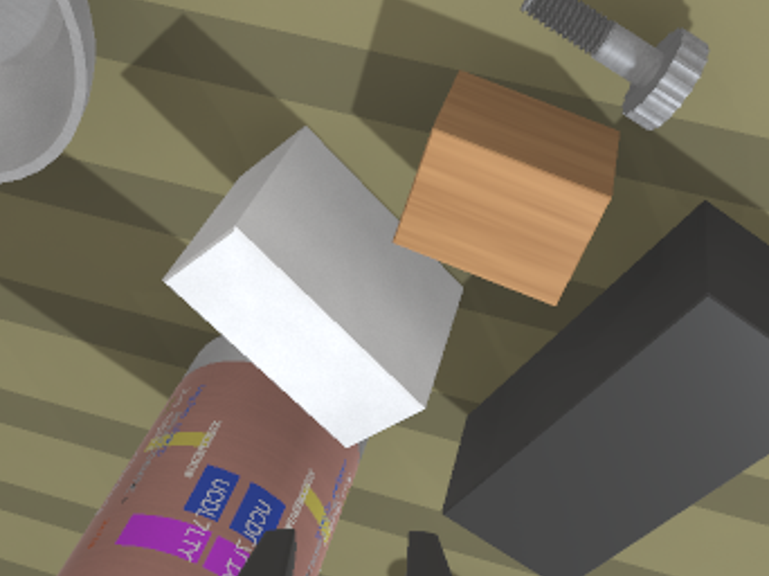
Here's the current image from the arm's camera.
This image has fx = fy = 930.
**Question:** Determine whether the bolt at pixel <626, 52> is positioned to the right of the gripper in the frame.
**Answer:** Yes

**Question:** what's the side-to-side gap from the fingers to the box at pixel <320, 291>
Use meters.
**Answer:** 0.017 to the left

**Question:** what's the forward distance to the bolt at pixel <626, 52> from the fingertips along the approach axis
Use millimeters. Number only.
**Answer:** 106

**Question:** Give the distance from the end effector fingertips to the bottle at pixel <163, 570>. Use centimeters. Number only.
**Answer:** 12.7

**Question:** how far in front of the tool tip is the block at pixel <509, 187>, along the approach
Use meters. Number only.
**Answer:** 0.099

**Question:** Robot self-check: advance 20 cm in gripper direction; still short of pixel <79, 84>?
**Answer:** No

